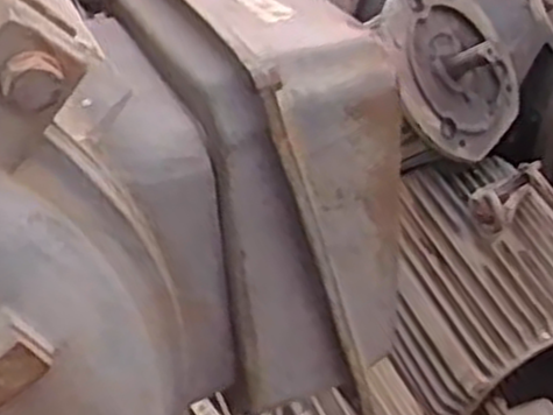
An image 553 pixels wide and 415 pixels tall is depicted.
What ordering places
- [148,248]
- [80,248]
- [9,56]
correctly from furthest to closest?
[148,248]
[80,248]
[9,56]

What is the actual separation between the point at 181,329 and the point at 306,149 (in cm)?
10.5

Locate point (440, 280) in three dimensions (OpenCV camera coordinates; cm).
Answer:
(19.4, 8.6, 106.4)

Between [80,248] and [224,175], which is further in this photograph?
[224,175]

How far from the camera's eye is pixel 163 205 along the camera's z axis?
1.425ft

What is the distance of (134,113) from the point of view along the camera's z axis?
17.81 inches

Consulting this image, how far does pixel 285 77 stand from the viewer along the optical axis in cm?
43.5

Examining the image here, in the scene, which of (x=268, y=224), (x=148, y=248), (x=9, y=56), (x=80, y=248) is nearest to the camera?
(x=9, y=56)

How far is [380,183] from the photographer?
479mm

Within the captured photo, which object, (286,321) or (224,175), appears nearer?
(224,175)

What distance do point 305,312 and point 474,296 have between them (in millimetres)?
575

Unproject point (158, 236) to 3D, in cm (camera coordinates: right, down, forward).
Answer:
(-5.4, 1.3, 44.2)

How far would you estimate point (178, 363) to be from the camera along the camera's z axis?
0.453m

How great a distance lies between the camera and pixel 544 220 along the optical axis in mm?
1084

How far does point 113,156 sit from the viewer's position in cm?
43.3

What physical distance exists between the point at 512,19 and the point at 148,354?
0.969m

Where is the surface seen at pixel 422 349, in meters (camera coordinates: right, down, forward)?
(0.168, 0.164, 1.045)

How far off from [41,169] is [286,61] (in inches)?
5.14

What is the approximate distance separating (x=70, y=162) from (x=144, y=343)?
0.092 m

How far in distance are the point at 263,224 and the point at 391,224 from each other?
82mm

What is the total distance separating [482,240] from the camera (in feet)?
3.508

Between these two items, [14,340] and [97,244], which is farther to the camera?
[97,244]

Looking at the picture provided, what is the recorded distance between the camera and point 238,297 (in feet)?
1.568
